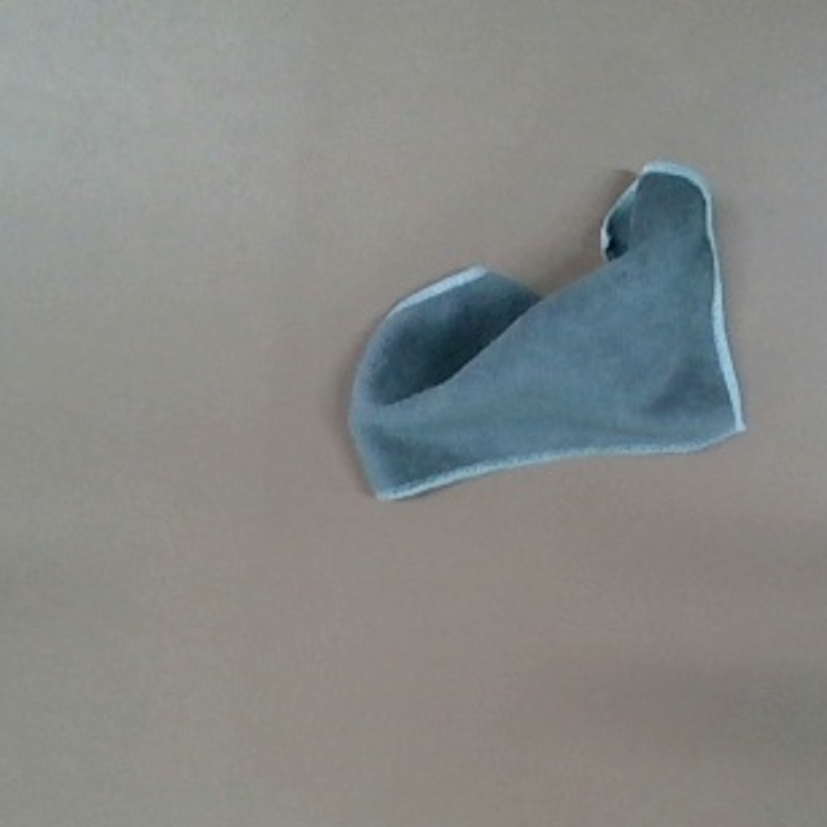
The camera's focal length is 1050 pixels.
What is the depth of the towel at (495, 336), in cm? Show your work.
Actual size ≈ 18.7 cm
Edges: (359, 359), (723, 300)
Apparent size = √((723 - 359)² + (359 - 300)²) = 369 px
Depth = focal length × actual size / apparent size = 1050 × 18.7 / 369 = 53.2 cm
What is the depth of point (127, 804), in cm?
60.6
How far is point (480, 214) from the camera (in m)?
0.535
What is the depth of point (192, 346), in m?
0.547
